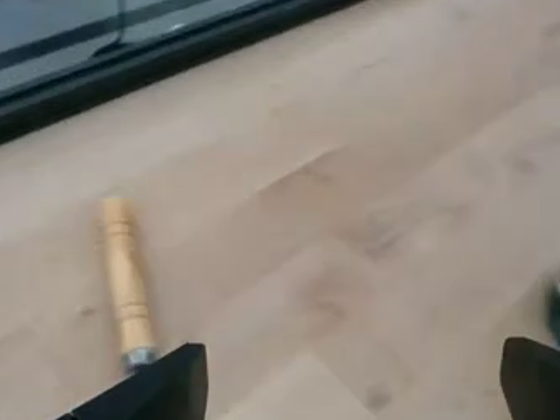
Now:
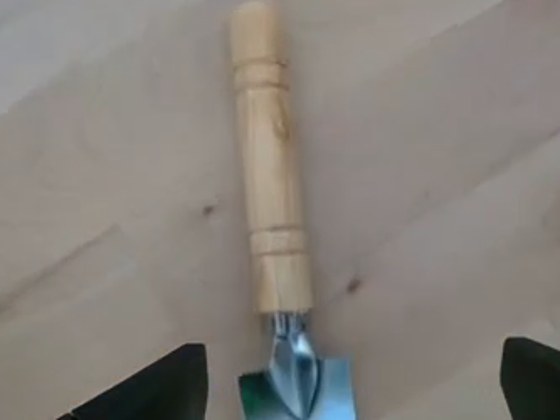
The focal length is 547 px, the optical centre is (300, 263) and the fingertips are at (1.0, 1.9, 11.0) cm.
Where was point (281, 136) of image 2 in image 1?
[131, 258]
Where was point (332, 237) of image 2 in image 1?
[167, 313]
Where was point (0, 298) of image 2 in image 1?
out of view
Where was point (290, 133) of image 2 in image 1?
[136, 258]
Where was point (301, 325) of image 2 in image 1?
[149, 358]
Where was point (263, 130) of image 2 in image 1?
[120, 255]
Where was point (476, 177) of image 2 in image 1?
[253, 277]
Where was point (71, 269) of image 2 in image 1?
out of view
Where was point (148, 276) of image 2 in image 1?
[45, 353]
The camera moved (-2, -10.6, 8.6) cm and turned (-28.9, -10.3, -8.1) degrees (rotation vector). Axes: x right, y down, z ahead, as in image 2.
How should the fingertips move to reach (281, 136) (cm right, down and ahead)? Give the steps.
Match in image 1: (131, 258)
Lens distortion: small
Without the rotation = (131, 258) rotated by (28.9, 10.3, 8.1) degrees = (242, -60)
Disparity in y = -60 − 136 = -196 px
Pixels from centre = -60 − 263 = -323 px
Depth = (focal length × move down − pixels from centre × move ahead) / disparity = (547 × (-10.6) − (-323) × 8.6) / (-196) = (-5798.2 − (-2777.8)) / (-196) = -3020.4 / (-196) = 15.4 cm
Right of the camera = (x − centre x) × depth / focal length = (281 − 300) × 15.4 / 547 = -0.5 cm
Down from the camera = (y − centre y) × depth / focal length = (136 − 263) × 15.4 / 547 = -3.6 cm
From the fingertips = (right, down, depth) − fingertips = (-0.5, -3.6, 15.4) − (1.0, 1.9, 11.0) = (-1.5, -5.5, 4.4) cm
Is that point where the fingertips would close? no
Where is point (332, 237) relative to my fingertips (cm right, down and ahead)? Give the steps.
Match in image 1: (167, 313)
Lens distortion: small
Without the rotation = (167, 313) rotated by (28.9, 10.3, 8.1) degrees = (277, 12)
Disparity in y = 12 − 237 = -225 px
Pixels from centre = 12 − 263 = -251 px
Depth = (focal length × move down − pixels from centre × move ahead) / disparity = (547 × (-10.6) − (-251) × 8.6) / (-225) = (-5798.2 − (-2158.6)) / (-225) = -3639.6 / (-225) = 16.2 cm
Right of the camera = (x − centre x) × depth / focal length = (332 − 300) × 16.2 / 547 = 0.9 cm
Down from the camera = (y − centre y) × depth / focal length = (237 − 263) × 16.2 / 547 = -0.8 cm
From the fingertips = (right, down, depth) − fingertips = (0.9, -0.8, 16.2) − (1.0, 1.9, 11.0) = (-0.1, -2.7, 5.2) cm
Is that point where the fingertips would close? no
